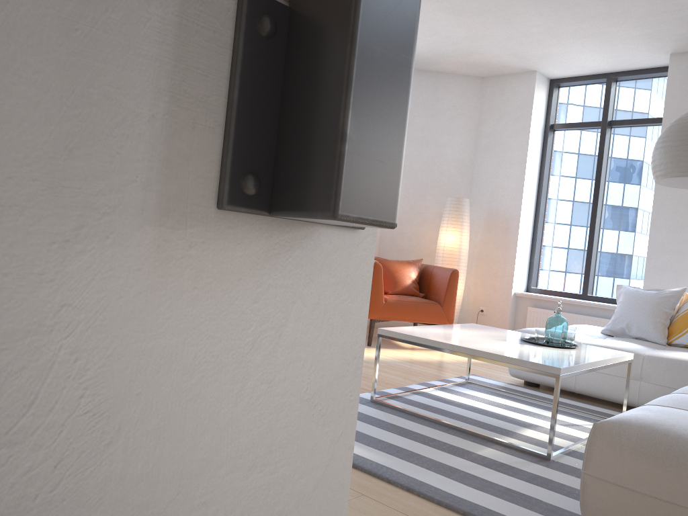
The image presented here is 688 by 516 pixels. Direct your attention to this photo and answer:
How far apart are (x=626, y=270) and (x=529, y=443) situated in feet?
12.5

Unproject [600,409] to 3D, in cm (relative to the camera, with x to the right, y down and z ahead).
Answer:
(168, 99, 390)

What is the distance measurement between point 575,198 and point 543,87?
128 cm

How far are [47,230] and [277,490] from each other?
21cm

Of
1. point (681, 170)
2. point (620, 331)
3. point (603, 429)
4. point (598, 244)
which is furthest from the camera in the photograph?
point (598, 244)

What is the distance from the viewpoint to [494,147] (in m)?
6.71

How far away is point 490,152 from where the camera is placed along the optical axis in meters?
6.74

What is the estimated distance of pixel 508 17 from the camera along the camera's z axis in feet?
16.7

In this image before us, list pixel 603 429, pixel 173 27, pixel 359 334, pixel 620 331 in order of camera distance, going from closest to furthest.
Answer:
pixel 173 27 → pixel 359 334 → pixel 603 429 → pixel 620 331

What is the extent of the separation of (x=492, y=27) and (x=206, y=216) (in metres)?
5.63

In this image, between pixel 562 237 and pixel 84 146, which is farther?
pixel 562 237

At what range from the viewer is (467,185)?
6881mm

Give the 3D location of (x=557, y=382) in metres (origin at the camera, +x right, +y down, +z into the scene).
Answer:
(0.99, 0.58, 2.75)

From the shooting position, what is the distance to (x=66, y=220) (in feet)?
0.85

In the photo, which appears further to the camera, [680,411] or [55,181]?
[680,411]

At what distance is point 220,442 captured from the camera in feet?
1.09

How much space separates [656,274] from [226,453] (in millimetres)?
5968

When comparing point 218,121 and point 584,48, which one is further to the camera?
point 584,48

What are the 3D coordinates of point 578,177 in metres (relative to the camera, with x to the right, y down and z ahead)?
(2.56, -0.88, 6.53)

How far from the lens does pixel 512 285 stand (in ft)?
21.2

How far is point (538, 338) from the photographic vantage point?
3.48 metres

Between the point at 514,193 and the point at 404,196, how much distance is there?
122cm

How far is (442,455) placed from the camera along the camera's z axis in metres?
2.67
